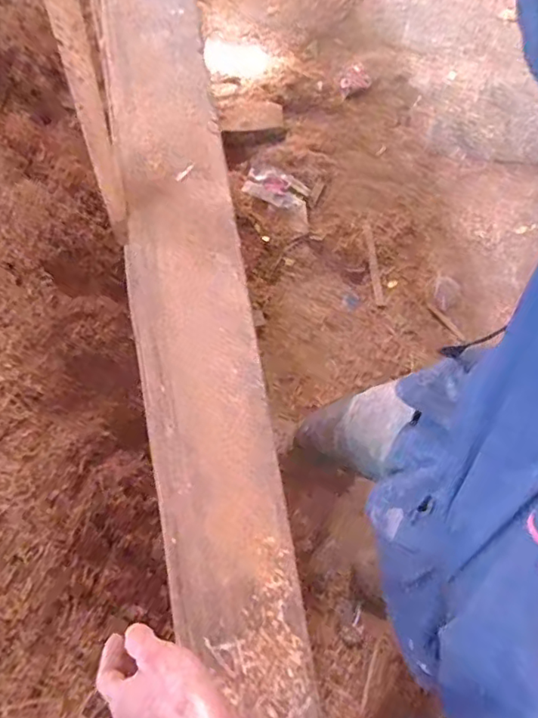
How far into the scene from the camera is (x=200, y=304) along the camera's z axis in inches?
26.40

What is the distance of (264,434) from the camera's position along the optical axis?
0.631 m

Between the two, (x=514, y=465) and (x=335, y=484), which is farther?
(x=335, y=484)

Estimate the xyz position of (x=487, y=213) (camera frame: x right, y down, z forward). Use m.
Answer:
(0.564, -0.375, 1.471)

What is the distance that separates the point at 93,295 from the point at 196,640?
2.492 feet

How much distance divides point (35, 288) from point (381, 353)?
2.628 feet

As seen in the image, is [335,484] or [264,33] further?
[264,33]

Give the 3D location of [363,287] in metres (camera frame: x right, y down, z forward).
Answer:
(0.243, -0.183, 1.461)

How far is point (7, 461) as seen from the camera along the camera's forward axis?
2.892ft

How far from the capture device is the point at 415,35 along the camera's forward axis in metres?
1.581

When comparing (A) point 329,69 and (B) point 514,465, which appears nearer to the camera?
(B) point 514,465

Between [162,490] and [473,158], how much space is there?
1292 millimetres

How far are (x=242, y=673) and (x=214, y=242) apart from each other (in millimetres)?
471

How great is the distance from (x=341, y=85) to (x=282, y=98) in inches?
6.81

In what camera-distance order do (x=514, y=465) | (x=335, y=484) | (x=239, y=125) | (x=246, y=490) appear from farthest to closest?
(x=239, y=125) > (x=335, y=484) > (x=246, y=490) > (x=514, y=465)

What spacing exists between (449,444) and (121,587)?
0.700m

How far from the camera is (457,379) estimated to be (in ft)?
1.671

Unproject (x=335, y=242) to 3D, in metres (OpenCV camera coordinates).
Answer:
(0.171, -0.300, 1.479)

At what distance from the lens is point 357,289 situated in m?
1.464

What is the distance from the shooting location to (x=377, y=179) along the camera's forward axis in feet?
5.041

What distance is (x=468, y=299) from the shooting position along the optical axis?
1.413m

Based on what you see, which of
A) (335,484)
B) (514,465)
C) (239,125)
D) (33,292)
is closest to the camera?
(514,465)

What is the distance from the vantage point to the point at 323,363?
1410mm
